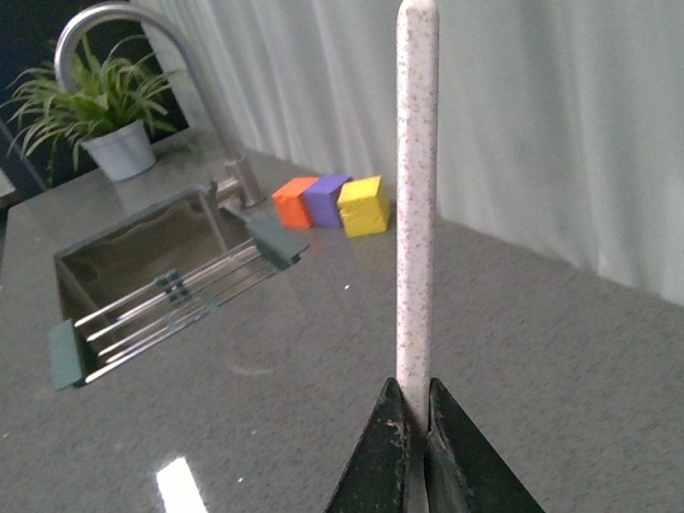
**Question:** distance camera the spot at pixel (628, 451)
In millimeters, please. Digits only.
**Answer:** 350

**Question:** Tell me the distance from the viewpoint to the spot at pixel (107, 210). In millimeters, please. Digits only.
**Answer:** 1233

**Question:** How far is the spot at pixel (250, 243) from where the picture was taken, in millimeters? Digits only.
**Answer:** 922

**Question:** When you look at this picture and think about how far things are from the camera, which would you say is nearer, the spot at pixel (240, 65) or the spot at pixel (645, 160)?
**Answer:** spot at pixel (645, 160)

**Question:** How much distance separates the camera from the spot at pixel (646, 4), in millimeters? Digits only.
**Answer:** 359

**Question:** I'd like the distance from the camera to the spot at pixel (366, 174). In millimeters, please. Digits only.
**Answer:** 871

